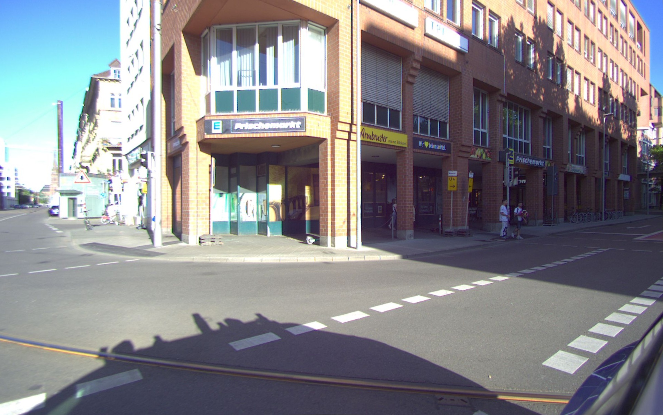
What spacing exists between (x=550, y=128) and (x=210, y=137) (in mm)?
24096

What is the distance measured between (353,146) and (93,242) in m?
10.7

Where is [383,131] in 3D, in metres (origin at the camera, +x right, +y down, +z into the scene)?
(2.18, -2.68, 13.30)

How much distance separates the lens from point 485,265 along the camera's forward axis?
8676 millimetres

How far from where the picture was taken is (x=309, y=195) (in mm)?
16072

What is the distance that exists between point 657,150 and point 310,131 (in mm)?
71225

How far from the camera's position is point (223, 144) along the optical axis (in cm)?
1309

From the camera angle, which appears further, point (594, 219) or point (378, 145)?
point (594, 219)

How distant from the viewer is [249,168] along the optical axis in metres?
17.3

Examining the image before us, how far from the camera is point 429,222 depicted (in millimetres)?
21673

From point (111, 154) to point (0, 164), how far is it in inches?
409

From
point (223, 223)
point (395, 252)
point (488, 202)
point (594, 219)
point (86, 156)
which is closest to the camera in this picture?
point (395, 252)

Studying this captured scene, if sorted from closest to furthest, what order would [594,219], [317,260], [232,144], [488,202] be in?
1. [317,260]
2. [232,144]
3. [488,202]
4. [594,219]

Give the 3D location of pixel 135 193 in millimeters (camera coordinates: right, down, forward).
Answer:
(-13031, -649, 23383)

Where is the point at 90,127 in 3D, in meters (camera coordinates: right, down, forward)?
(-34.99, -10.77, 50.63)

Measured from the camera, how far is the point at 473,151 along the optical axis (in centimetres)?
1747

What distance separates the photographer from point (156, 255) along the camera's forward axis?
10446 millimetres

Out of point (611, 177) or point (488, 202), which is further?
point (611, 177)

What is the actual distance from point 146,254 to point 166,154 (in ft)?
22.8

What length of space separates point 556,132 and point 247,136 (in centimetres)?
2327

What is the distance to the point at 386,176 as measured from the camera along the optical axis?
63.2ft

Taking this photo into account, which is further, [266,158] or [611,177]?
[611,177]

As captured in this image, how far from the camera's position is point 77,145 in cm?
7915
